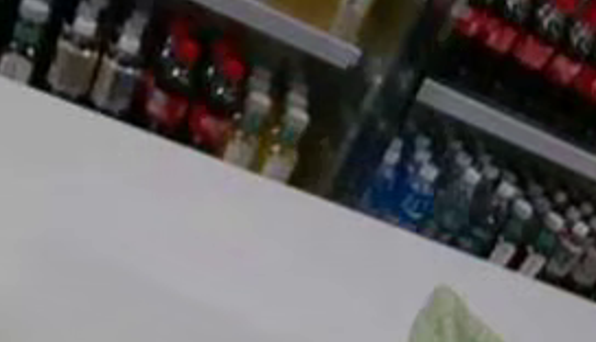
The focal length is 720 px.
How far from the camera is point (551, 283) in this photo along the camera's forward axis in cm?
143.3

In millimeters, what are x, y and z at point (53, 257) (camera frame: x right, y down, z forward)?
(-114, 42, 360)

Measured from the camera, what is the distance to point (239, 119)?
1.265 metres

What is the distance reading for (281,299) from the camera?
15.91 inches

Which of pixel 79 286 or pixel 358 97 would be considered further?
pixel 358 97

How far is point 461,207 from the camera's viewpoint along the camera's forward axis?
1.340 m

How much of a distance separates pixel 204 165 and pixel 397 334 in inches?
6.69

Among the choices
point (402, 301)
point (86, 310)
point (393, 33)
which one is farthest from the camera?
point (393, 33)

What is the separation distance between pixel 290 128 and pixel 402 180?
0.236 meters

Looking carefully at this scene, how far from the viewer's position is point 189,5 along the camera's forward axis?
1.343m

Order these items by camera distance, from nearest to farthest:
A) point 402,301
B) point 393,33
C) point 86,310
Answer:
point 86,310 → point 402,301 → point 393,33

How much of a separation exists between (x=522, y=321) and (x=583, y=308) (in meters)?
0.093

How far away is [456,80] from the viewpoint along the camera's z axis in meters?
1.266

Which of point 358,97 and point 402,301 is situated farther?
point 358,97

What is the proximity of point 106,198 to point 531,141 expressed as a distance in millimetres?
1026

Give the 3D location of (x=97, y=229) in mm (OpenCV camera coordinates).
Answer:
(-102, 31, 391)

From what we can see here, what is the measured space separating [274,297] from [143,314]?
7.9 centimetres

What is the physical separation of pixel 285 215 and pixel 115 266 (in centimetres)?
13.7

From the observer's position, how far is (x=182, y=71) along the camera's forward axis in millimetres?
1211

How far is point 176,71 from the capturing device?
1207 millimetres

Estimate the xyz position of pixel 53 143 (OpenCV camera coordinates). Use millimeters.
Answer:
(-138, -15, 439)

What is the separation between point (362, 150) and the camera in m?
1.189

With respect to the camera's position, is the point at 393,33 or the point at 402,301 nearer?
the point at 402,301
